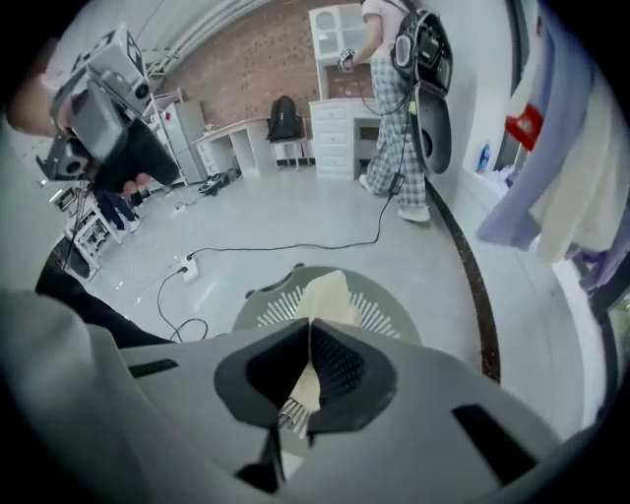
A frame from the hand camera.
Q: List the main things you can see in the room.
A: Desks, drawers, black bag, hanging clothes, power cord, person, round grey-green item, cream cloth
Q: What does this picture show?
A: A wide-angle view past a gripper's dark jaws shows a room with a pale floor, white desks, hanging clothes and a person in checked trousers.
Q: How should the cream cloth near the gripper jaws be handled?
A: Pinch it gently and lift slowly
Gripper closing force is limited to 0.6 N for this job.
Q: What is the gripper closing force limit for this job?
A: The gripper closing force is limited to 0.6 N.
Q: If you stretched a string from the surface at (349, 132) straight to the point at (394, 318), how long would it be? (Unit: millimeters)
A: 1485 millimeters
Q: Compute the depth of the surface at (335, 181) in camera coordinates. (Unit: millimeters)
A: 1472 millimeters
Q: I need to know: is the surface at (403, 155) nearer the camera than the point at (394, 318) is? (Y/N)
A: N
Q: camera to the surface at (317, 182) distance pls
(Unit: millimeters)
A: 1485 millimeters
